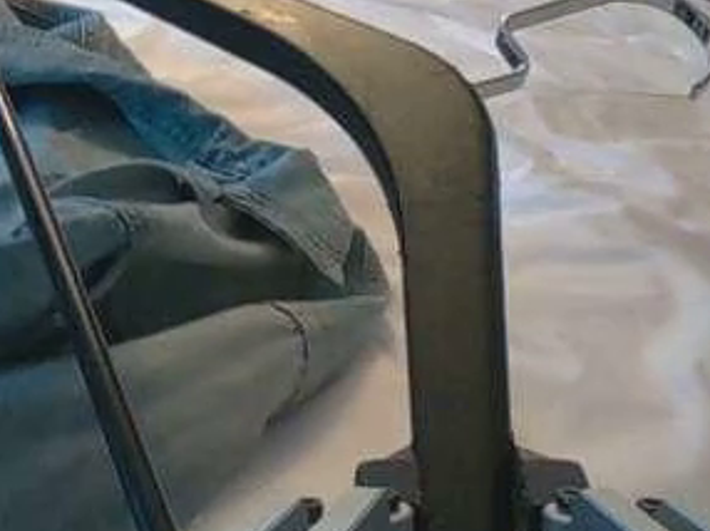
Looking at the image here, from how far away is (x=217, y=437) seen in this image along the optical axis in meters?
0.437

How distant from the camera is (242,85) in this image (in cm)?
86.1

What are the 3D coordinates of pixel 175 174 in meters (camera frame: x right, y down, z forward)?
(-0.089, -0.045, 0.492)

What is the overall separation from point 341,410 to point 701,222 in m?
0.431

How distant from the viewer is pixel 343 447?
1.573ft

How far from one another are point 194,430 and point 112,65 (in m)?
0.346

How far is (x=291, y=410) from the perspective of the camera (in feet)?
1.629

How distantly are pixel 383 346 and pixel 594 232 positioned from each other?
236mm

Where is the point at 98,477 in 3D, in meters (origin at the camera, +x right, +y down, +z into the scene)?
(-0.100, 0.083, 0.386)

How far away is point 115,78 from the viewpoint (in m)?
0.685

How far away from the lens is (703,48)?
1371 millimetres

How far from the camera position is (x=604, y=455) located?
20.32 inches

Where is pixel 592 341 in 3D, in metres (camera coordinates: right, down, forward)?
(0.149, 0.047, 0.602)

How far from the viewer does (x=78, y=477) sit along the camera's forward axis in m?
0.381

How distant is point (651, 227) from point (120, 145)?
400 millimetres

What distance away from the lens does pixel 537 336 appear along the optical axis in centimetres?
60.3
